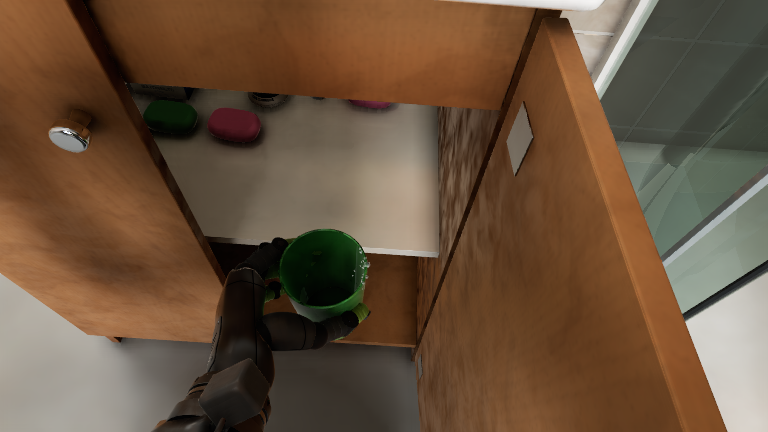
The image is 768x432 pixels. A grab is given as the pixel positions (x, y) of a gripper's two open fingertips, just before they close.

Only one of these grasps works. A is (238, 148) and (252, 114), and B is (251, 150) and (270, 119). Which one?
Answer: A

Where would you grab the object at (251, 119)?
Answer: [[205, 133], [263, 136]]

